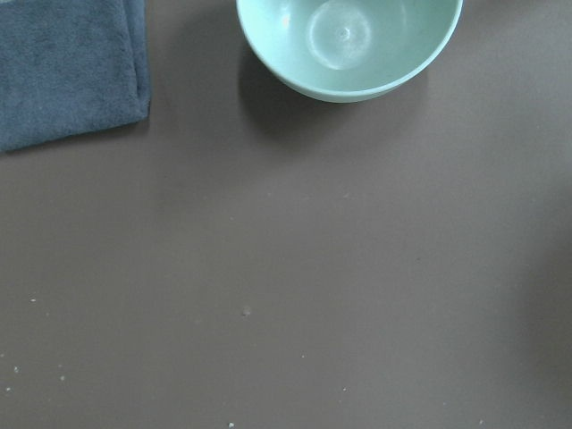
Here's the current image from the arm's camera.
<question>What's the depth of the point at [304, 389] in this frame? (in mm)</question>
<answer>283</answer>
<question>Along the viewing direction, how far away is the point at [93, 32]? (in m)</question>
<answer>0.305</answer>
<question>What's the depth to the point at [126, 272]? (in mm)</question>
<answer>299</answer>
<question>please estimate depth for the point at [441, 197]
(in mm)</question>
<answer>288</answer>
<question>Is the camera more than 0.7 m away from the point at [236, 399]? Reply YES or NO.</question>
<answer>NO</answer>
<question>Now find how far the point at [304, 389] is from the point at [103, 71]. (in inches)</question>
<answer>10.5</answer>
